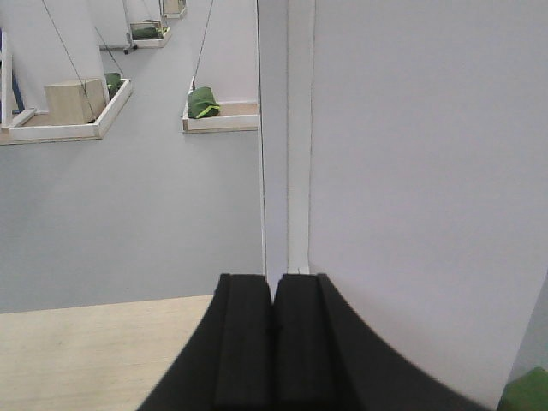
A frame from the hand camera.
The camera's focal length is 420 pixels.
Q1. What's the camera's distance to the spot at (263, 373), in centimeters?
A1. 7.4 centimeters.

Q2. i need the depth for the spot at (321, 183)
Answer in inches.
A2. 22.1 inches.

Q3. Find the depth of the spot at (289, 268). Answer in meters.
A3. 0.610 meters.

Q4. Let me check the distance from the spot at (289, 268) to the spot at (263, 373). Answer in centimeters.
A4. 54.2 centimeters.

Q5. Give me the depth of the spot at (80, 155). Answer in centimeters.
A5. 244.2 centimeters.

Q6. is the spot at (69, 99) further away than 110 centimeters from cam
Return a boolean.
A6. True

